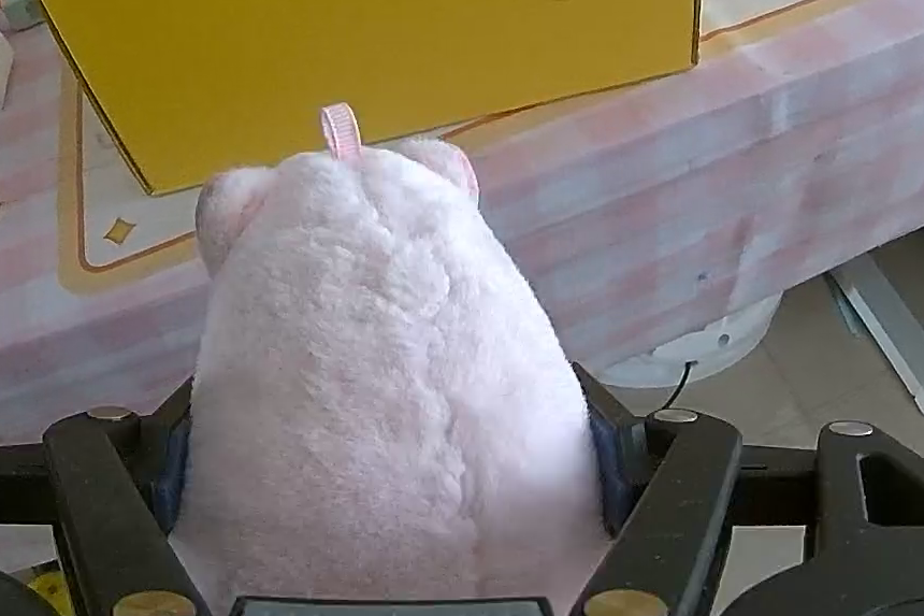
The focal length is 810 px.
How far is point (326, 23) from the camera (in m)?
0.286
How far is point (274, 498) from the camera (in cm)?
8.7
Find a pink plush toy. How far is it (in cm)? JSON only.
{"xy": [390, 421], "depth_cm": 9.2}
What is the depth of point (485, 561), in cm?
8.6
